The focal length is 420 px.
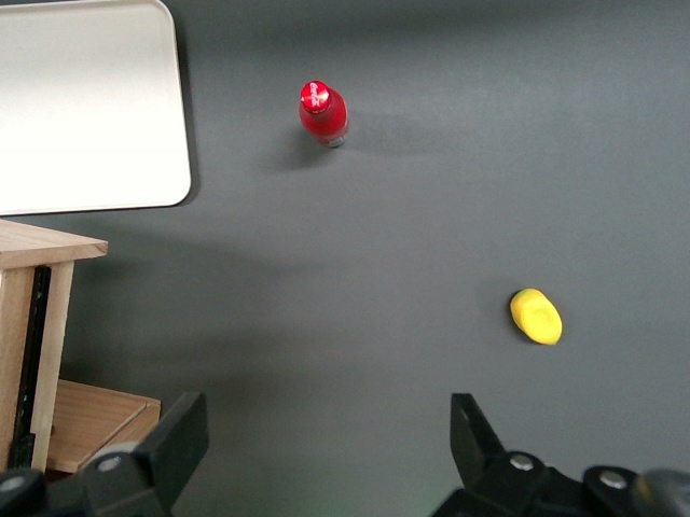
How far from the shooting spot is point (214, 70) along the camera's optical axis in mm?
555

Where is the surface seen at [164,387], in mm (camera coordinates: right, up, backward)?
(-279, -193, -621)

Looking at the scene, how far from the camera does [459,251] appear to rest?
1.917ft

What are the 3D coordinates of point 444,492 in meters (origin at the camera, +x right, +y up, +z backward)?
(0.147, -0.363, -0.639)

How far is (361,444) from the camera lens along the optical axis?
629 millimetres

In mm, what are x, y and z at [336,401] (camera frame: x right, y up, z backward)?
(-19, -212, -619)

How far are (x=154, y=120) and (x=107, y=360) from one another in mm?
359

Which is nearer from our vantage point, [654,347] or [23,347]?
[23,347]

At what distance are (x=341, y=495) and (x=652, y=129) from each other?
2.283 feet

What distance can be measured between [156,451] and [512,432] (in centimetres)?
63.2

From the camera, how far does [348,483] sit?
0.638 m

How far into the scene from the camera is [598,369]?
0.607 m

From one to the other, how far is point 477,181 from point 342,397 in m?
0.368

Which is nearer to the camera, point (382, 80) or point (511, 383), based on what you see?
point (382, 80)

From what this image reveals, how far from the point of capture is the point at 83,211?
58.4 cm

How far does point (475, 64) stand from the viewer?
549mm

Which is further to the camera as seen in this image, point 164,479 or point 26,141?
point 26,141

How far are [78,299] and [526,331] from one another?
0.641 m

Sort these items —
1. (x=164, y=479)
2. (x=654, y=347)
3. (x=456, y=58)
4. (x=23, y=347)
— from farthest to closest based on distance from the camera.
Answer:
(x=654, y=347)
(x=456, y=58)
(x=23, y=347)
(x=164, y=479)

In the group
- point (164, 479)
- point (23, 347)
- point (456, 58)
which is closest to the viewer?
point (164, 479)

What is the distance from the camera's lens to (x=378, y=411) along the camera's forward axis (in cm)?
62.1

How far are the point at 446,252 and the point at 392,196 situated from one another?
0.359 ft

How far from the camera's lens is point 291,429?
62.7 cm
